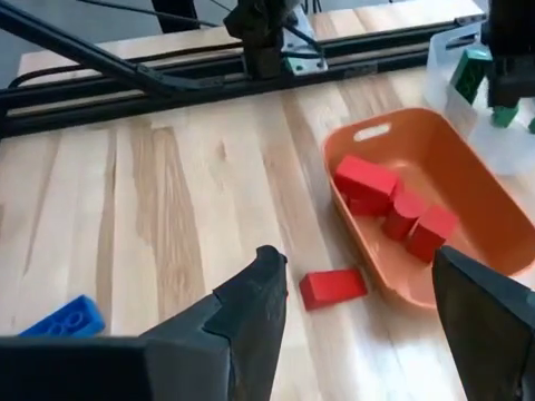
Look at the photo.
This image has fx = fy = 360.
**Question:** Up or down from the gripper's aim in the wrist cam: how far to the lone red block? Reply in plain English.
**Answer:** In the end effector's frame, the lone red block's up/down displacement from the approach line is 15 cm down.

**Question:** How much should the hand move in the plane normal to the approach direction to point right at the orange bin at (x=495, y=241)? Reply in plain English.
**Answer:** The sideways and vertical offset from the gripper's axis to the orange bin at (x=495, y=241) is 17 cm to the right and 11 cm down.

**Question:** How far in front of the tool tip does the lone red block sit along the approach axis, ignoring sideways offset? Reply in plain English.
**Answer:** In the gripper's forward direction, the gap from the tips to the lone red block measures 21 cm.

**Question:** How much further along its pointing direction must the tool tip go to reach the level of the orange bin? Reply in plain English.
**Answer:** Moving straight along its axis, the tool tip reaches the level of the orange bin after 23 cm.

